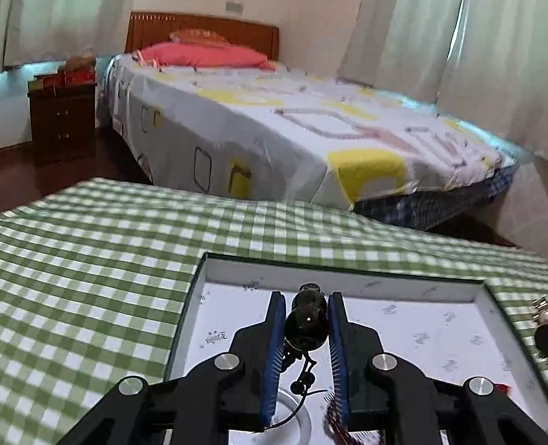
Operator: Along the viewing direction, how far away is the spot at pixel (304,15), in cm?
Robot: about 222.6 cm
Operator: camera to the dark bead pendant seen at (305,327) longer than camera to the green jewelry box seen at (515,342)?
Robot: no
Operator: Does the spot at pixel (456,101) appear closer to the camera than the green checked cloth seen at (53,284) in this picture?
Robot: no
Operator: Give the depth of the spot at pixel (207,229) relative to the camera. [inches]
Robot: about 15.2 in
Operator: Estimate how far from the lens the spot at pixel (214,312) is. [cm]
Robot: about 27.9 cm
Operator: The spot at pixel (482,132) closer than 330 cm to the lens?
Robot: yes
